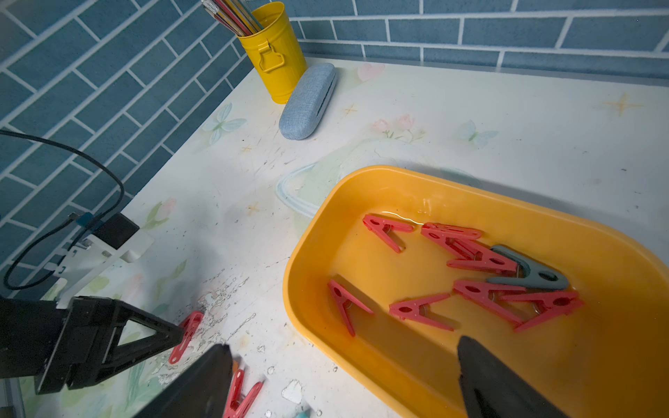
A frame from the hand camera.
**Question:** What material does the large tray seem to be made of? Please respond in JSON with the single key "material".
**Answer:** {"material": "plastic"}

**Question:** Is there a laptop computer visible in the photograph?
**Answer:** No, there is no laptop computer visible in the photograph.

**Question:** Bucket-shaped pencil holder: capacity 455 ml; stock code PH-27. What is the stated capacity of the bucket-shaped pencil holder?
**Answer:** The stated capacity of the pencil holder is 455 ml.

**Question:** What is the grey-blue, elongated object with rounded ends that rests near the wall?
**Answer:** It appears to be a fabric-covered case, such as one for eyeglasses.

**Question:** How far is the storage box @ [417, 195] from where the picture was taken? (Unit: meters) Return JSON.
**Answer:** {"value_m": 0.242}

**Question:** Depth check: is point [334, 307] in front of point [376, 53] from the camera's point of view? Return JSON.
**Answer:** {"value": true}

